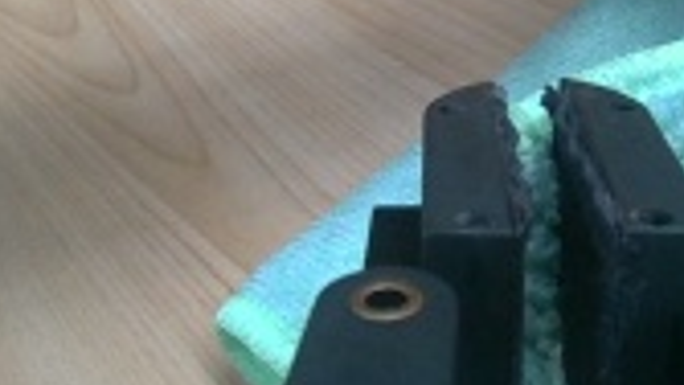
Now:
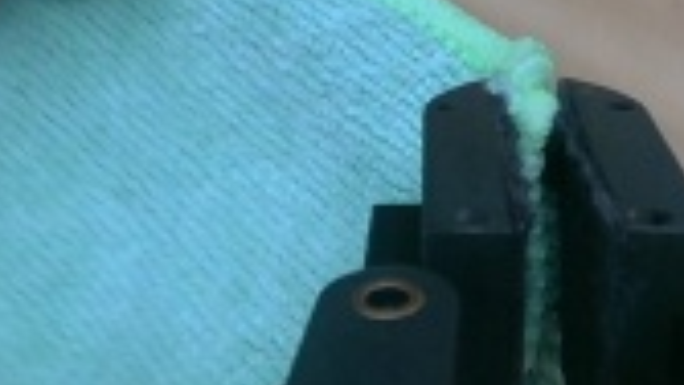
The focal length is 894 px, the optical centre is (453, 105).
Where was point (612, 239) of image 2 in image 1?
on the gripper
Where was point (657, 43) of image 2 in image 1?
out of view
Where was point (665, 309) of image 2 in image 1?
on the gripper
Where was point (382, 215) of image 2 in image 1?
on the gripper
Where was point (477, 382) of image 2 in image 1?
on the gripper
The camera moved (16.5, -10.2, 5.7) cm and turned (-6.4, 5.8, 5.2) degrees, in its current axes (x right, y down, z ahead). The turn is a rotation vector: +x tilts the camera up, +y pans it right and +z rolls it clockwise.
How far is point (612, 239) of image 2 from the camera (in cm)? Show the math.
Match in image 1: it moves with the camera, so can't triangulate
Depth: about 7.5 cm
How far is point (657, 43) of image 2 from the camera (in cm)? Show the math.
Match in image 1: out of view, so can't triangulate
Depth: about 18.7 cm
